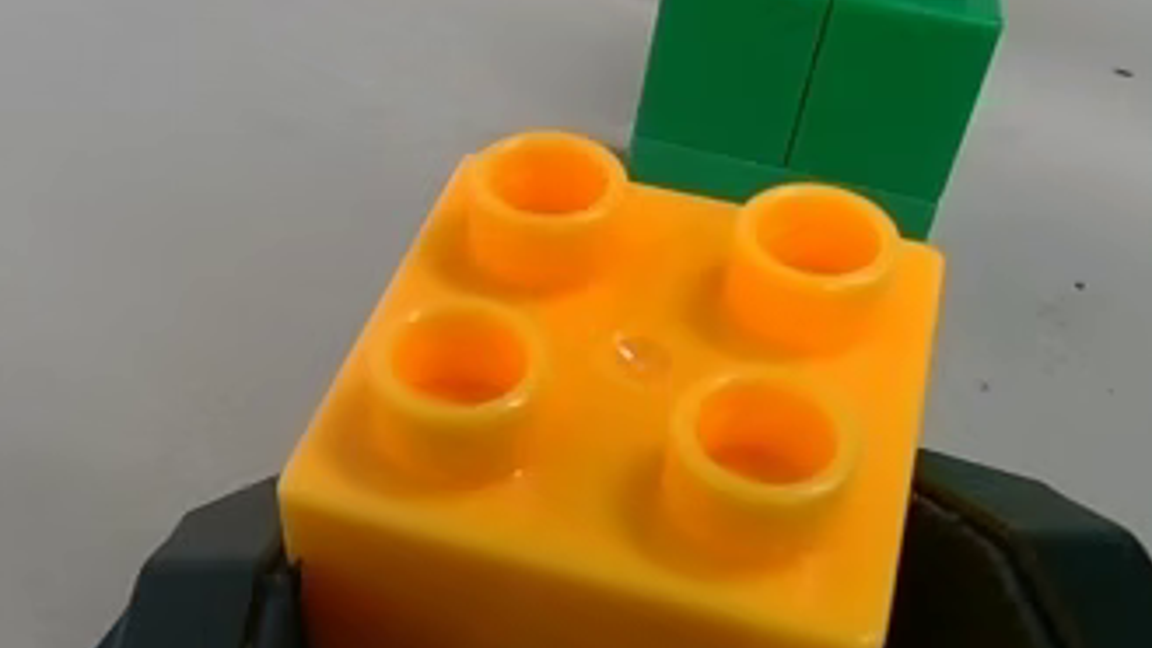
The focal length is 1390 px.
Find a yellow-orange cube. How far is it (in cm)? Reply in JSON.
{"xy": [597, 485], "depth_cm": 7.5}
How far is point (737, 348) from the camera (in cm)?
8.3
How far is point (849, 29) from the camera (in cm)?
13.8
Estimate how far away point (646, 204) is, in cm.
9.2
